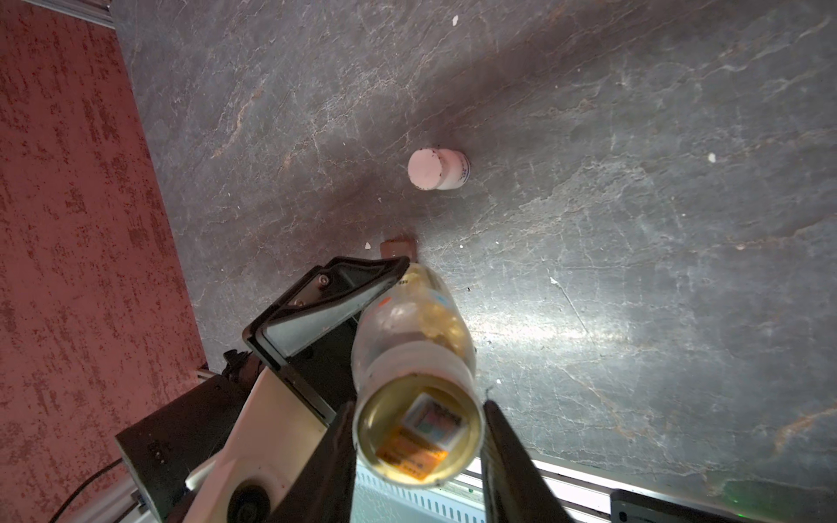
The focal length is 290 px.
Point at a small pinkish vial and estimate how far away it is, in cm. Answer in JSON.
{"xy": [437, 168], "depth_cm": 23.6}
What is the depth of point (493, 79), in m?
0.270
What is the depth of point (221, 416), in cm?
19.5
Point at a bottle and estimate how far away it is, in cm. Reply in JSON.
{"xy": [420, 422], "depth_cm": 8.3}
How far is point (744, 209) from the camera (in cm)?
21.0
